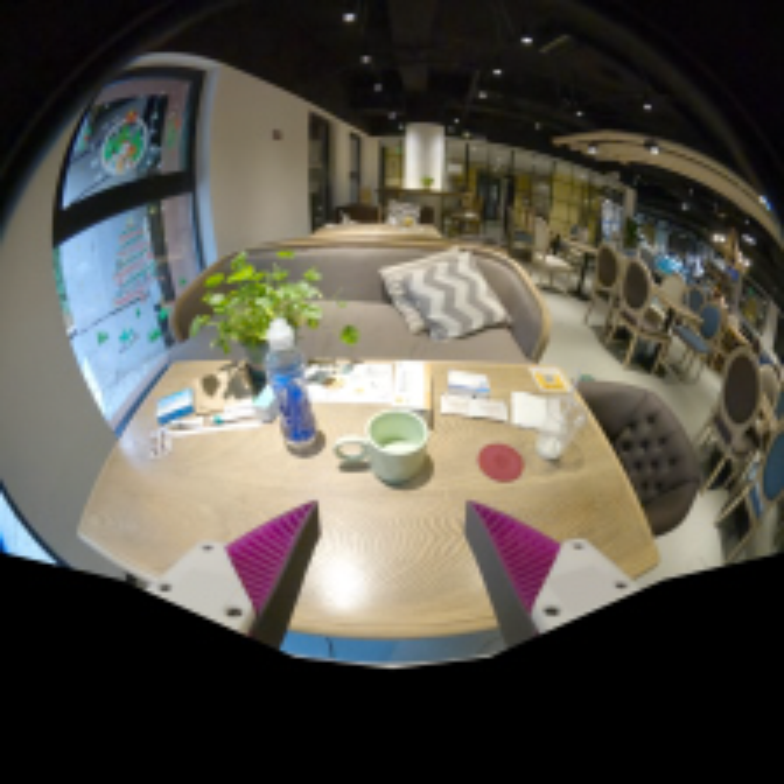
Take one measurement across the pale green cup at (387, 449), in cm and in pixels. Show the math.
Physical size ~ 11.5 cm
Edge pixels: (367, 421), (408, 478)
Size in pixels = sqrt((408 - 367)**2 + (478 - 421)**2) = 70 px
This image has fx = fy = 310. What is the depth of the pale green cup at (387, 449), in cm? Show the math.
Depth = focal length * physical size / size in pixels = 310 * 11.5 / 70 = 50.9 cm
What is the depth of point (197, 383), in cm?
62.3
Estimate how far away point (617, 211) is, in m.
4.218
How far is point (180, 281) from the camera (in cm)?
152.8
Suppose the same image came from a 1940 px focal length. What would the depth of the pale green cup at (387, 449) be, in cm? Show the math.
Depth = focal length * physical size / size in pixels = 1940 * 11.5 / 70 = 318.7 cm
